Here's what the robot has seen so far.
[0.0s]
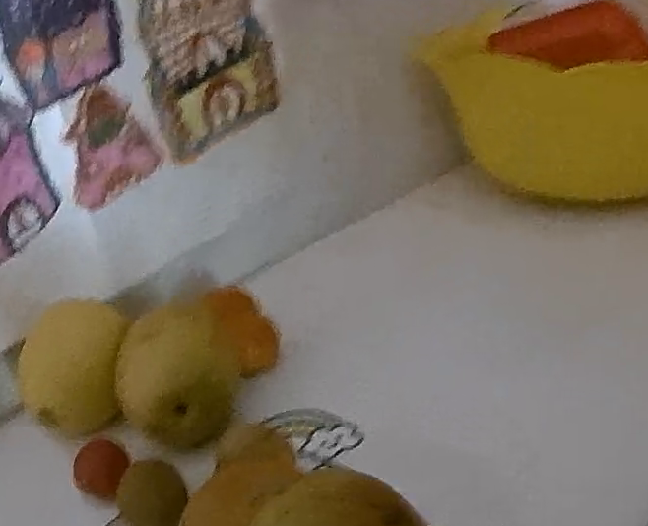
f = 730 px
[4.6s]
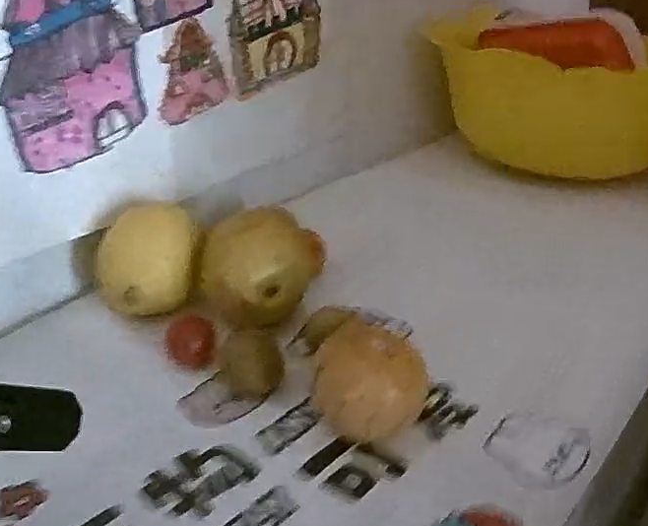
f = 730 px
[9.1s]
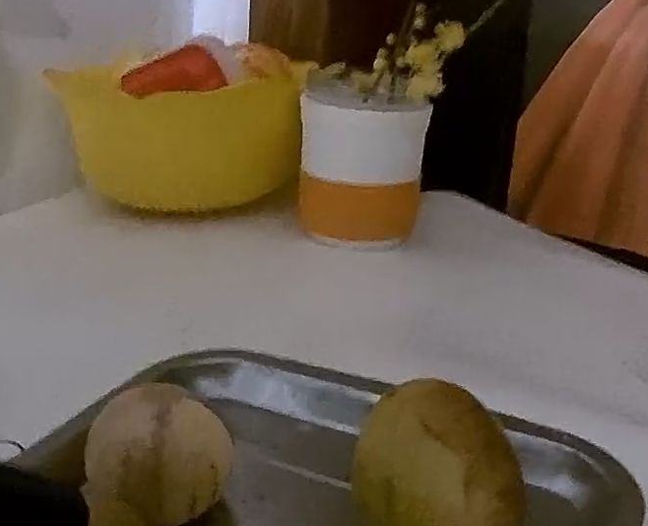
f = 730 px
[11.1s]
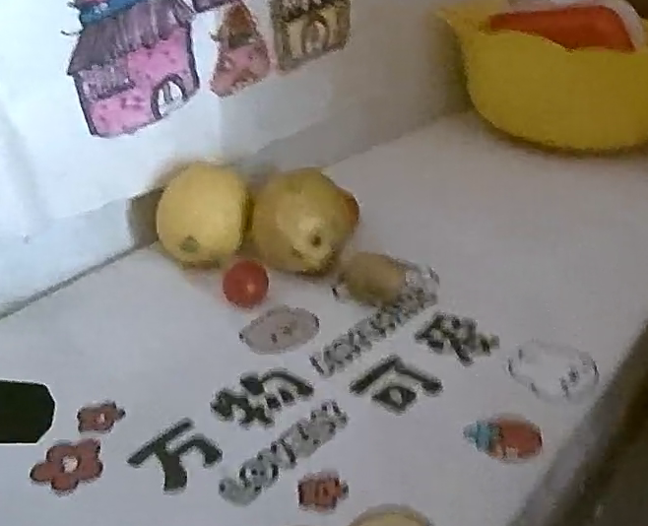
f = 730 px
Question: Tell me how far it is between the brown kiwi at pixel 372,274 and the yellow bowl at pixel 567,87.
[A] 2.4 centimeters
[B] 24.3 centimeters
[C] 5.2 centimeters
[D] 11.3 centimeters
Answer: [B] 24.3 centimeters

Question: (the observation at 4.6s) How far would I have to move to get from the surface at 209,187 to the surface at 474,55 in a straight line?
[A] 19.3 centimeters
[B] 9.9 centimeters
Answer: [A] 19.3 centimeters

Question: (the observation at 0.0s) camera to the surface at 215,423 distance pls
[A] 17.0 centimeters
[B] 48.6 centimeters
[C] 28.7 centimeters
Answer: [C] 28.7 centimeters

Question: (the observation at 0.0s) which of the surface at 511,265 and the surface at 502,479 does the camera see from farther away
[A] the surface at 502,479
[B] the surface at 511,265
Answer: [B] the surface at 511,265

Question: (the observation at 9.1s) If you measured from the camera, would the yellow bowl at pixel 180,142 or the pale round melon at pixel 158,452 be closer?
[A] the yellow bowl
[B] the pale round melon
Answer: [B] the pale round melon

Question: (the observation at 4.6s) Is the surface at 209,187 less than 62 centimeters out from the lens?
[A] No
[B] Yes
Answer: [B] Yes

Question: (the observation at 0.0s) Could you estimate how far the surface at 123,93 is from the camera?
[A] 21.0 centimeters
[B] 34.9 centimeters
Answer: [B] 34.9 centimeters

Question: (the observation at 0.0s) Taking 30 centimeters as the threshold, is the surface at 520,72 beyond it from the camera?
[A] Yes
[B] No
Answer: [A] Yes

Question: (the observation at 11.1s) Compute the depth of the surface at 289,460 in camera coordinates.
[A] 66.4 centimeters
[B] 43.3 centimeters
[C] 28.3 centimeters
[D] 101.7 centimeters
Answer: [C] 28.3 centimeters

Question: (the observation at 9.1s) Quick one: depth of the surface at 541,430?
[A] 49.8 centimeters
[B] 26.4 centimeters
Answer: [B] 26.4 centimeters

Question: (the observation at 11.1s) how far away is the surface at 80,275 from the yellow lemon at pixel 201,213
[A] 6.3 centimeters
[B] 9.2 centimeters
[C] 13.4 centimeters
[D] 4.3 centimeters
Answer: [B] 9.2 centimeters

